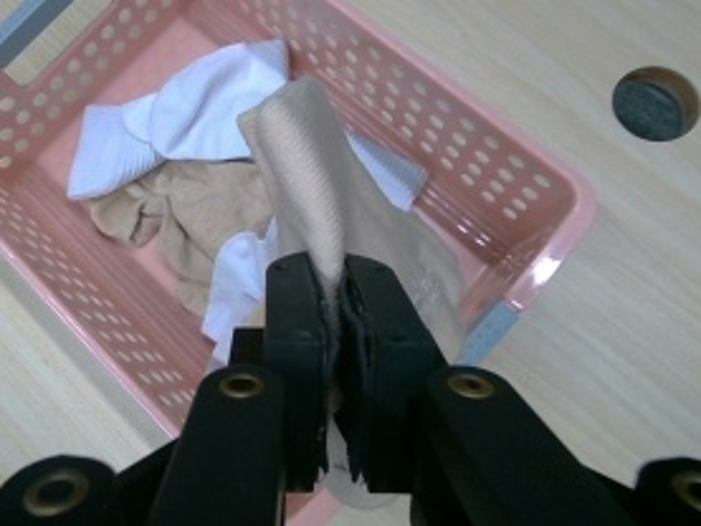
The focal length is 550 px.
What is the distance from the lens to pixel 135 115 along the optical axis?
32.9 centimetres

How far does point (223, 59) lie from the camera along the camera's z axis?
1.103 feet

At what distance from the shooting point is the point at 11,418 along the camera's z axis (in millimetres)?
314

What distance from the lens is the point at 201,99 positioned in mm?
326

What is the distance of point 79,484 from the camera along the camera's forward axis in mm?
54

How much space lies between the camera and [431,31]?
369 millimetres

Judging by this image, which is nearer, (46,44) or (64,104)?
(64,104)

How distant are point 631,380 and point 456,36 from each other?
23.3 cm

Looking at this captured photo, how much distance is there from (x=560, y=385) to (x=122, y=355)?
9.35 inches

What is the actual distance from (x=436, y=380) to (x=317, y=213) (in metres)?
0.048

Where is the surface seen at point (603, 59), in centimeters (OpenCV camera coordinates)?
(15.5, -12.7, 36.4)

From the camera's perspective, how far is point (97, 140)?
330 millimetres

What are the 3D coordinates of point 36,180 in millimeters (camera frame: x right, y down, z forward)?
(-209, -55, 342)

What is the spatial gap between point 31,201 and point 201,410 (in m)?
0.339

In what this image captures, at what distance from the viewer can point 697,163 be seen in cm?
35.2

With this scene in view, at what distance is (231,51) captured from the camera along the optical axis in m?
0.340

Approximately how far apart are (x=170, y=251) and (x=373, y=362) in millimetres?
262

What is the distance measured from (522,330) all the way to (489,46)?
18.1 cm

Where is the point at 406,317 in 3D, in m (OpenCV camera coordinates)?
(0.008, 0.008, 0.085)

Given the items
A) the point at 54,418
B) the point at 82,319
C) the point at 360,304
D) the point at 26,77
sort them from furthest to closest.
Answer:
the point at 26,77, the point at 54,418, the point at 82,319, the point at 360,304

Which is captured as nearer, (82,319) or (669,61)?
(82,319)

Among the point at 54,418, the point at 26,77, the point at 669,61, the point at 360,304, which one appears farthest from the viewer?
the point at 669,61

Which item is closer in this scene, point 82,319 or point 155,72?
point 82,319
